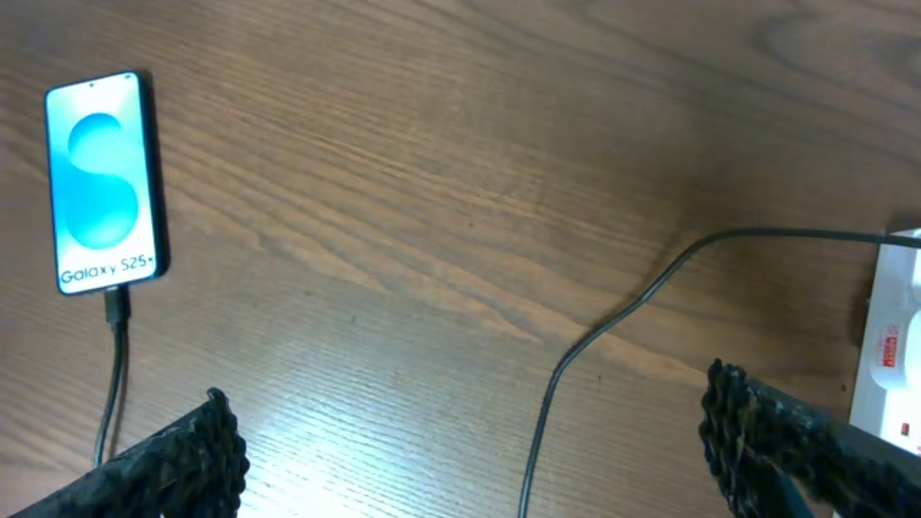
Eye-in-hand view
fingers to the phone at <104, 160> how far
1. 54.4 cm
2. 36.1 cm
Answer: 2
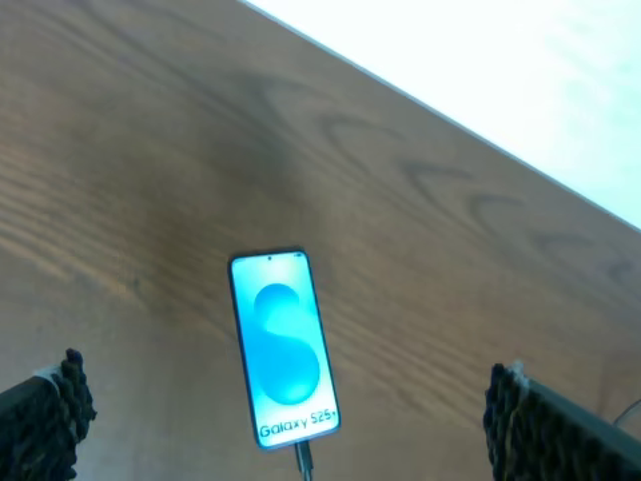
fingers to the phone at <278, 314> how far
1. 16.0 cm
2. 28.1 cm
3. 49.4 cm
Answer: 2
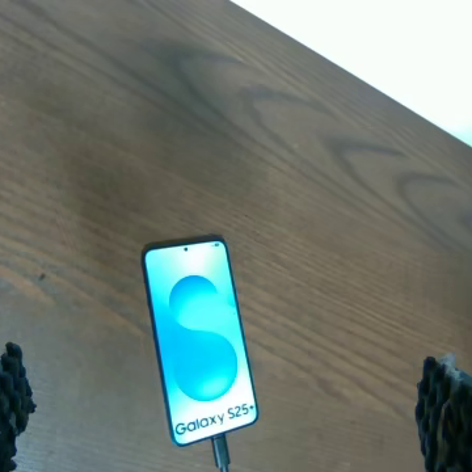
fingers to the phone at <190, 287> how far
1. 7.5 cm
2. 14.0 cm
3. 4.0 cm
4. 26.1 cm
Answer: 4
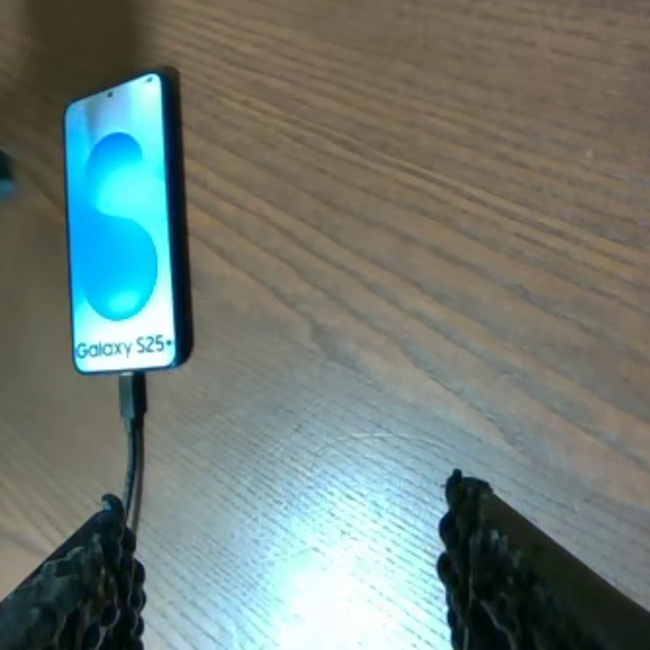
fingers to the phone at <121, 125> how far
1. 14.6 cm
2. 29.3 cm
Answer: 2
